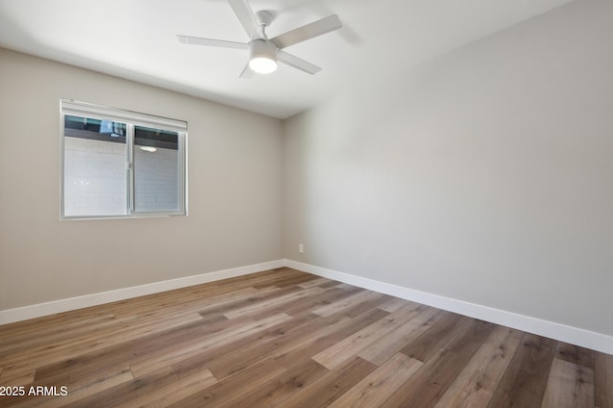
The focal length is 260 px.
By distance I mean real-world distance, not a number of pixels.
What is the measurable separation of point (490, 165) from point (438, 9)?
1.30 m

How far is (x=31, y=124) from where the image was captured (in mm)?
2380

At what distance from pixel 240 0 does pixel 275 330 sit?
2295 millimetres

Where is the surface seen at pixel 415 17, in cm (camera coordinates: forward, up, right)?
(200, 143, 84)

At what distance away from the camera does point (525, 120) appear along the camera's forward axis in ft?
6.77

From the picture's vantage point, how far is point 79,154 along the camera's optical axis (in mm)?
2670

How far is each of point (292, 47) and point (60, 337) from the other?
305 cm

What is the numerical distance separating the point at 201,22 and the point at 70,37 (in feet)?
3.71

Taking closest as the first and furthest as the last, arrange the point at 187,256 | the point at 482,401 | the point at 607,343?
the point at 482,401 < the point at 607,343 < the point at 187,256

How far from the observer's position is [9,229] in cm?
228

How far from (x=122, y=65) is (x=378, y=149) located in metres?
2.77

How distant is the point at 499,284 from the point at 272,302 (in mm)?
2067

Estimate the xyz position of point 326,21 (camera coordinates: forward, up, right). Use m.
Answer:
(1.67, 1.17, 0.13)

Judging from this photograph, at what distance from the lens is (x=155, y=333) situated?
2.07 m

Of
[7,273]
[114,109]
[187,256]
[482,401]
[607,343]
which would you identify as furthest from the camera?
[187,256]

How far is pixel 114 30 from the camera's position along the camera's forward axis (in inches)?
81.2

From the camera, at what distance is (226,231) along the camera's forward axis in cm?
363

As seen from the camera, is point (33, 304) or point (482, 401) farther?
point (33, 304)

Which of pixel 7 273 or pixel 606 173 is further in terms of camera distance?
pixel 7 273

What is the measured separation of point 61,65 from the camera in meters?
2.51

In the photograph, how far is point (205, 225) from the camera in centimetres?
344

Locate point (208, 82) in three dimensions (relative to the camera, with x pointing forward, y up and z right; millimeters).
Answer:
(2956, 1379, -1109)

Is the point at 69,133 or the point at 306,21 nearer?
the point at 306,21
